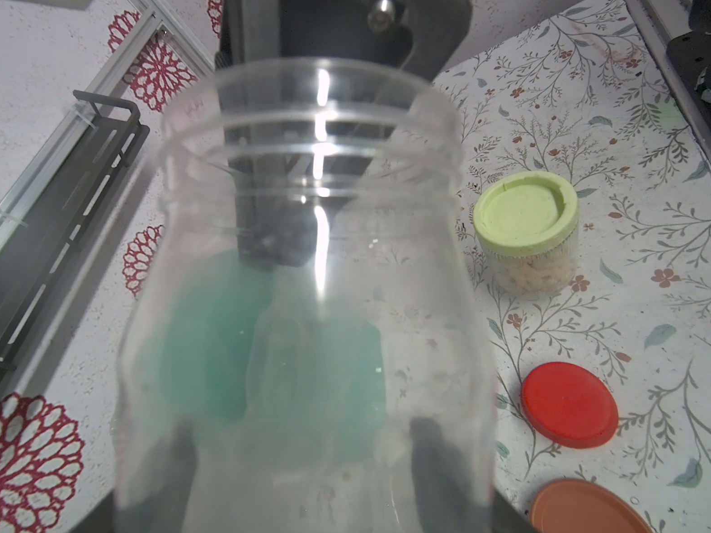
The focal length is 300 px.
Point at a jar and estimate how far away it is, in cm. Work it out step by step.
Location: (525, 214)
Endpoints: (516, 173), (546, 294)
Size in the image = √((546 - 516)² + (294 - 173)²) = 125 px
Physical size ≈ 13.1 cm
Distance from the camera = focal length · physical size / size in the image = 300 · 13.1 / 125 = 31.4 cm
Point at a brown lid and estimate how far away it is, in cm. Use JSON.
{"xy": [576, 511], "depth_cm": 26.1}
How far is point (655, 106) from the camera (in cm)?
37.8
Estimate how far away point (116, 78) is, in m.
0.57
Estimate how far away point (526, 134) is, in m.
0.46
